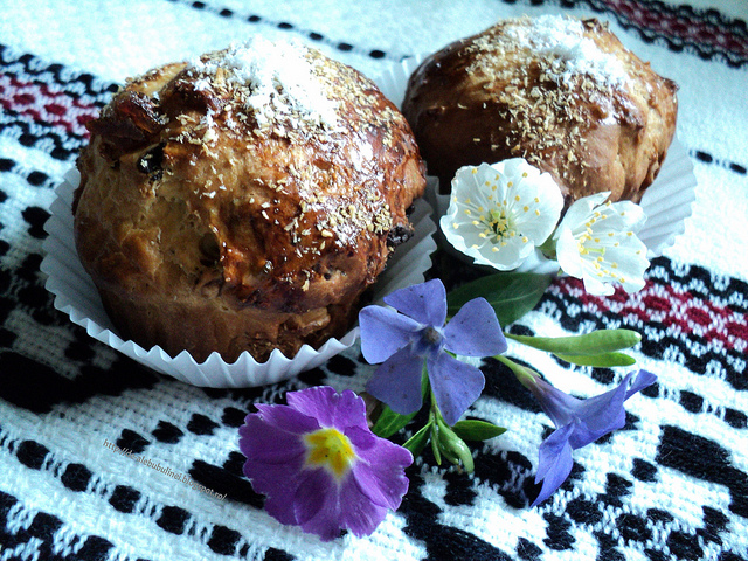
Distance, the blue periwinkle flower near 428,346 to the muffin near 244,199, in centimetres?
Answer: About 4.4 cm
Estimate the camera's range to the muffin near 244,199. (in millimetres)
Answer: About 211 mm
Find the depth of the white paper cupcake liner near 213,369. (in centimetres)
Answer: About 22.4 cm
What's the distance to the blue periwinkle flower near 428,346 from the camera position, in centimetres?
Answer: About 21.7 cm
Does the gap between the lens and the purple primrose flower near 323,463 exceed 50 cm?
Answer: No
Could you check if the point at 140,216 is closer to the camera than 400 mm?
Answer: Yes
